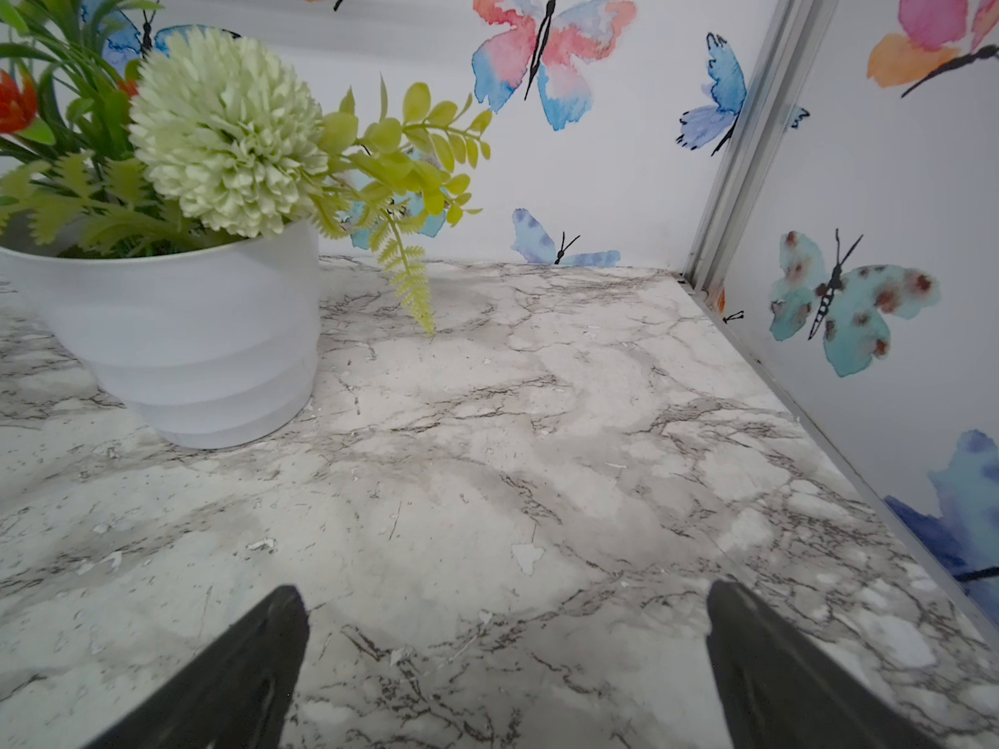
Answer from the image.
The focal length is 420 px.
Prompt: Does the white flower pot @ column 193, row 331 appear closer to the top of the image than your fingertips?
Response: Yes

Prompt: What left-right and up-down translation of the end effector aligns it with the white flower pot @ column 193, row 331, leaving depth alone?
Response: 0.131 m left; 0.023 m up

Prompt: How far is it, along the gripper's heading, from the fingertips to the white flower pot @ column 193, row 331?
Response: Around 0.102 m

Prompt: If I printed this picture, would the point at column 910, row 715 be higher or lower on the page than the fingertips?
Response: Lower

